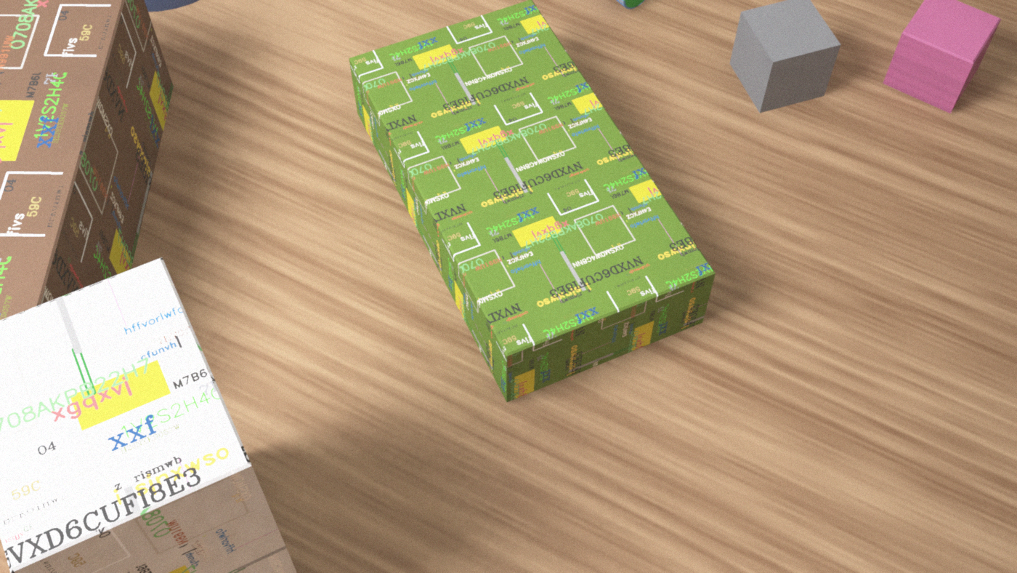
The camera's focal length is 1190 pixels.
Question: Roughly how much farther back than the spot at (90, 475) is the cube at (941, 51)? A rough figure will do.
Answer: 0.22 m

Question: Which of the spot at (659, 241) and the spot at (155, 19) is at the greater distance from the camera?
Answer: The spot at (155, 19)

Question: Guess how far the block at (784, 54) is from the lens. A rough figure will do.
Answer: 0.53 m

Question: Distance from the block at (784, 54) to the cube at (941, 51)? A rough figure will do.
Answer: 0.07 m

